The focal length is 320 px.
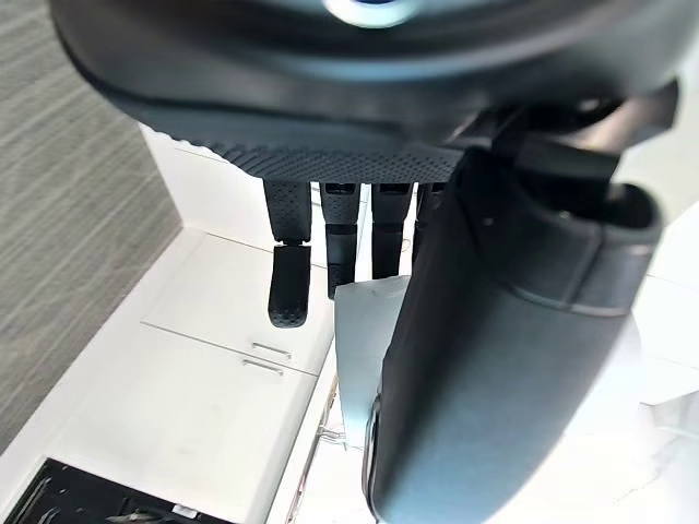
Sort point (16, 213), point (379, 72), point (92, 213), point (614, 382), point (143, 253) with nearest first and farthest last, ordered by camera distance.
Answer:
point (379, 72) → point (614, 382) → point (16, 213) → point (92, 213) → point (143, 253)

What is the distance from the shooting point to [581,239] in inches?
1.51

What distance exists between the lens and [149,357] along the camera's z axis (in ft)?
3.380

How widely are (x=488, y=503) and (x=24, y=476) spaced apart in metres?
1.281

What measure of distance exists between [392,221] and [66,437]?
1208mm

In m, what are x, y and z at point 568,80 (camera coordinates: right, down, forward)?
(0.026, -0.025, 0.042)

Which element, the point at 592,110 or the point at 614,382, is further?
the point at 614,382

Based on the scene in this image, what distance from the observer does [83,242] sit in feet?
3.012

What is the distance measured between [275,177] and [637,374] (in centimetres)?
14.9

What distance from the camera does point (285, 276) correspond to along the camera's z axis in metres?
0.139

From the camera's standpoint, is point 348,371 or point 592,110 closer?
point 592,110

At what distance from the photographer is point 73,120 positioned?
0.787 m

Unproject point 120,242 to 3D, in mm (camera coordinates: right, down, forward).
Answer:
(-787, -113, 1045)

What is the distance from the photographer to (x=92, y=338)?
1035 mm

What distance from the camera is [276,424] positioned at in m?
0.977

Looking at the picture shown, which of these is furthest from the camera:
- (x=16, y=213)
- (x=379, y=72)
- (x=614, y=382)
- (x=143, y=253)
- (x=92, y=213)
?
(x=143, y=253)

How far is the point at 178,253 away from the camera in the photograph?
1.253 m

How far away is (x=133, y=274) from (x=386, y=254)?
128.1 cm

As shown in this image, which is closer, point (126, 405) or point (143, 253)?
point (126, 405)

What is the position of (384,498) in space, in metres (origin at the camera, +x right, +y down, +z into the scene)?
(0.004, 0.050, 0.075)

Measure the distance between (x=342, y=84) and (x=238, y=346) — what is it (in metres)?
1.155

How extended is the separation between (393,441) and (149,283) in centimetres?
135.3

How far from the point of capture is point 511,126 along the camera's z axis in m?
0.046
